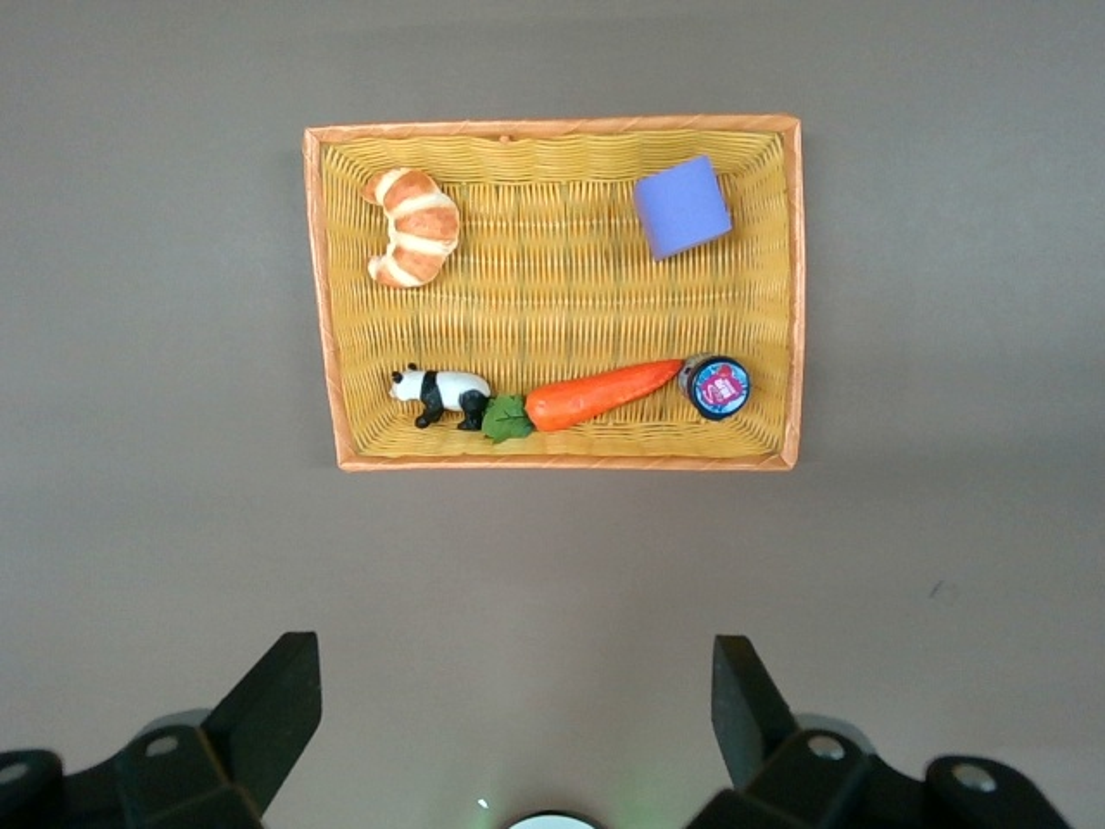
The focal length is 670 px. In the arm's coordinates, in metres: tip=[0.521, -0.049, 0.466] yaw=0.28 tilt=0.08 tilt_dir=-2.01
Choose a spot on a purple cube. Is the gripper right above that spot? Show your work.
Purple cube: at (681, 202)
Spot straight below the gripper: (571, 419)
Offset right in the image ≈ 0.090 m
Offset up in the image ≈ 0.176 m
Image right, in the arm's axes = (cos(yaw), sin(yaw)) = (cos(0.28), sin(0.28)) = (0.961, 0.276)
Image up, in the arm's axes = (-sin(yaw), cos(yaw)) = (-0.276, 0.961)
Move = offset right × image right + offset up × image up = 0.090 × (0.961, 0.276) + 0.176 × (-0.276, 0.961) = (0.038, 0.194) m
New position = tip + move = (0.521, -0.049) + (0.038, 0.194) = (0.559, 0.145) m
Length of the move = √(0.038² + 0.194²) = 0.198 m
Lined up (within 0.02 m)? 0.198 ≥ 0.02, so no
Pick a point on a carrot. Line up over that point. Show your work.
Carrot: at (565, 405)
Spot straight below the gripper: (571, 419)
Offset right in the image ≈ -0.005 m
Offset up in the image ≈ 0.014 m
Image right, in the arm's axes = (cos(yaw), sin(yaw)) = (cos(0.28), sin(0.28)) = (0.961, 0.276)
Image up, in the arm's axes = (-sin(yaw), cos(yaw)) = (-0.276, 0.961)
Move = offset right × image right + offset up × image up = -0.005 × (0.961, 0.276) + 0.014 × (-0.276, 0.961) = (-0.009, 0.012) m
New position = tip + move = (0.521, -0.049) + (-0.009, 0.012) = (0.512, -0.037) m
Length of the move = √((-0.009)² + 0.012²) = 0.015 m
Lined up already (within 0.02 m)? 0.015 < 0.02, so yes
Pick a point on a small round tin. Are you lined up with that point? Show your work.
Small round tin: at (715, 380)
Spot straight below the gripper: (571, 419)
Offset right in the image ≈ 0.116 m
Offset up in the image ≈ 0.037 m
Image right, in the arm's axes = (cos(yaw), sin(yaw)) = (cos(0.28), sin(0.28)) = (0.961, 0.276)
Image up, in the arm's axes = (-sin(yaw), cos(yaw)) = (-0.276, 0.961)
Move = offset right × image right + offset up × image up = 0.116 × (0.961, 0.276) + 0.037 × (-0.276, 0.961) = (0.101, 0.068) m
New position = tip + move = (0.521, -0.049) + (0.101, 0.068) = (0.622, 0.019) m
Length of the move = √(0.101² + 0.068²) = 0.122 m
Lined up (within 0.02 m)? 0.122 ≥ 0.02, so no
